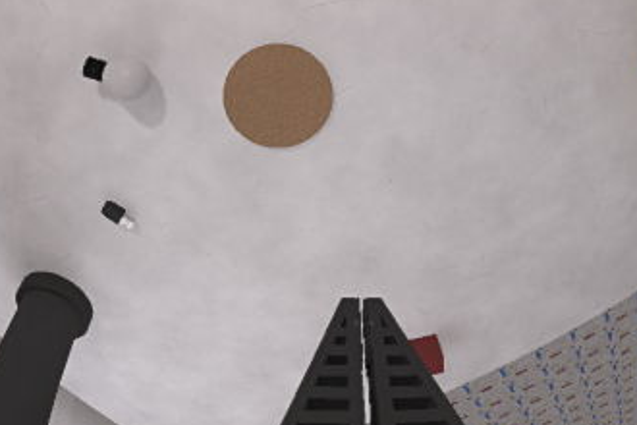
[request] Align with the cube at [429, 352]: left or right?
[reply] Right.
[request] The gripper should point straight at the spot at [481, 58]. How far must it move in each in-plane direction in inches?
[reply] 4.3 in to the right, 0.0 in up.
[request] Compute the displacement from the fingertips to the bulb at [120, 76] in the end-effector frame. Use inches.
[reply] 6.3 in to the left, 0.3 in up, 8.2 in forward.
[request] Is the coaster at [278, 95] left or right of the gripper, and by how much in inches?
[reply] 2.0 in to the left.
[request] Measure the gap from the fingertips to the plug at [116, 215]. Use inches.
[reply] 12.8 in.
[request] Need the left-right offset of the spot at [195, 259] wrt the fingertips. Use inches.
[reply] 5.6 in to the left.
